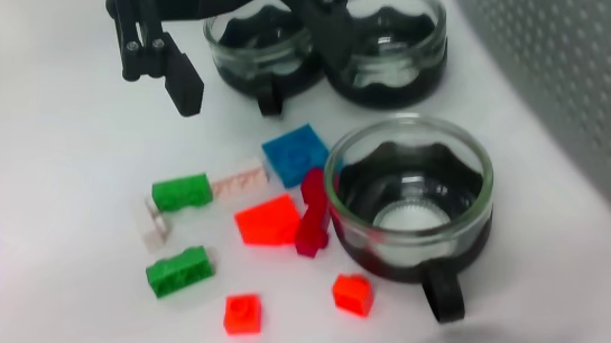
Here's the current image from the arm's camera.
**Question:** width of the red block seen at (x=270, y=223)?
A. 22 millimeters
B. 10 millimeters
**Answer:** A

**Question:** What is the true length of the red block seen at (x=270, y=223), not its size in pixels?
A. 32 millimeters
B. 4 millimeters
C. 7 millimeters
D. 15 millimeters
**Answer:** A

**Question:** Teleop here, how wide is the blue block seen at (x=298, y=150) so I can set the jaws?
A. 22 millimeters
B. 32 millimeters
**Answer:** B

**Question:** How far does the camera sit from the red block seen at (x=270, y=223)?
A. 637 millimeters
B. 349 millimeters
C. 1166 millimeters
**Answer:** B

